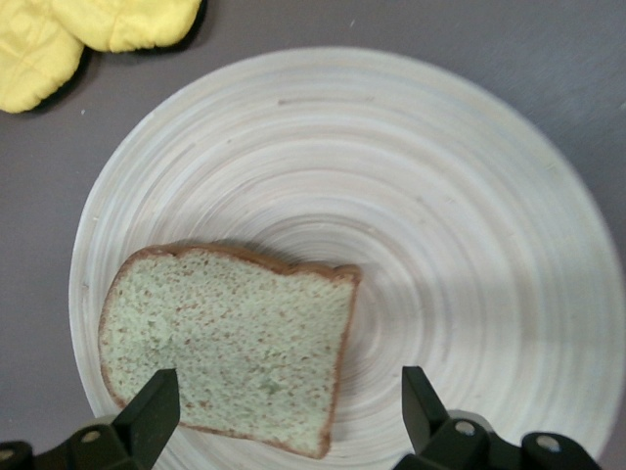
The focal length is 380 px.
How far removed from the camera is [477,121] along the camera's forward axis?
0.598 ft

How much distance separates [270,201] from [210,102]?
0.062 meters

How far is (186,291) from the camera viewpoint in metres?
0.216

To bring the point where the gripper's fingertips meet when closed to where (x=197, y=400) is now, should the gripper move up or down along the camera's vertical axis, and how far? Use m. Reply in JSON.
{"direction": "down", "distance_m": 0.039}

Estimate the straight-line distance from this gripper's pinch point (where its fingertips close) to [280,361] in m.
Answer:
0.056

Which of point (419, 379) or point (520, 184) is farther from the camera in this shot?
point (520, 184)

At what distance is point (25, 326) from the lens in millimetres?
284

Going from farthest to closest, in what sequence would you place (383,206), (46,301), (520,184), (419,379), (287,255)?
(46,301)
(287,255)
(383,206)
(520,184)
(419,379)

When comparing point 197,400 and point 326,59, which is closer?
point 326,59

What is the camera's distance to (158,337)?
22.1 centimetres

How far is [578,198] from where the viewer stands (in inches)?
7.03

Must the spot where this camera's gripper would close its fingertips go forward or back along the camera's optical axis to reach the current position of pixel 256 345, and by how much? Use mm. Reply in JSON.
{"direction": "forward", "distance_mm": 54}

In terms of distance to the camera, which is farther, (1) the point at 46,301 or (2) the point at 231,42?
(1) the point at 46,301

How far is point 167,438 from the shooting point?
0.451 ft

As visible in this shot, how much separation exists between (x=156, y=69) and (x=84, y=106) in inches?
2.29

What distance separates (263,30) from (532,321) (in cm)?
22.4

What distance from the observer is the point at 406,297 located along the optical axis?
219 mm

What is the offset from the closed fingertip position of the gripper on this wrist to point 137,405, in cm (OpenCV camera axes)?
(-4.6, -0.6, -4.4)

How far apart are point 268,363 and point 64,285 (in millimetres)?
170

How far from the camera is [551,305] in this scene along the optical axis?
193 mm

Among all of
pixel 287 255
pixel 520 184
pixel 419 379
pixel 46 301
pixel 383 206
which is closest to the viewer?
pixel 419 379

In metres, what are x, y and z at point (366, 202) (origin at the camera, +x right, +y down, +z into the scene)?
(0.028, -0.019, 0.212)

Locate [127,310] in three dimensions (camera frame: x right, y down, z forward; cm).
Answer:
(-11.0, 4.4, 22.1)

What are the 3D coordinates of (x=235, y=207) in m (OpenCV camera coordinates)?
(-0.047, -0.017, 0.224)

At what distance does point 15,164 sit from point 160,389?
232 mm

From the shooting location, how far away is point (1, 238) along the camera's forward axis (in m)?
0.277

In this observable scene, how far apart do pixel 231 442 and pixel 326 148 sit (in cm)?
19.6
